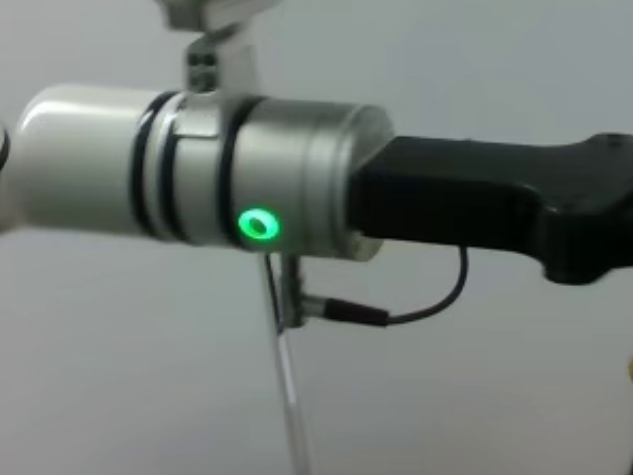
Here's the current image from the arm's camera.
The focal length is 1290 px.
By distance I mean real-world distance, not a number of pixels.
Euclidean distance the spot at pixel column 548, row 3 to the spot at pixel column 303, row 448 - 32.6 centimetres.
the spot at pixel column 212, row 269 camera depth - 77.8 centimetres.
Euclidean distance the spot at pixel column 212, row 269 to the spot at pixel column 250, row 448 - 10.8 centimetres.
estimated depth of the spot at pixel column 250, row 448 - 75.2 centimetres.
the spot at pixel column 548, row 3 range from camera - 82.9 centimetres.
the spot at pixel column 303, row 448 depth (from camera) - 75.4 centimetres.
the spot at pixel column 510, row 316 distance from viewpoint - 78.7 centimetres.
